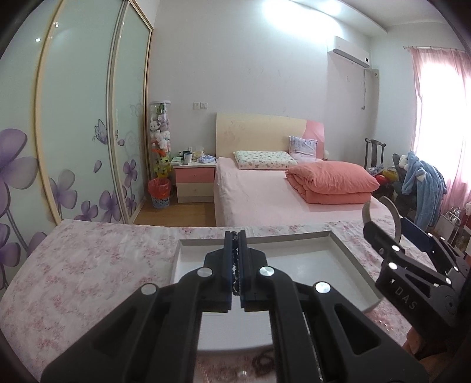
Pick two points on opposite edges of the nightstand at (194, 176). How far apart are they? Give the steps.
Physical span ≈ 45.7 cm
Edge pixels: (194, 162), (195, 202)
Span in pixels = √((195 − 194)² + (202 − 162)²) = 40 px
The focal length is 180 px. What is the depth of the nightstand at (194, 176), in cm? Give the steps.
Distance from the camera = focal length × physical span / span in pixels = 180 × 45.7 / 40 = 205.7 cm
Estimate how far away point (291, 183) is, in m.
1.510
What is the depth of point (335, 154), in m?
2.453
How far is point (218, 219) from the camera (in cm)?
143.0
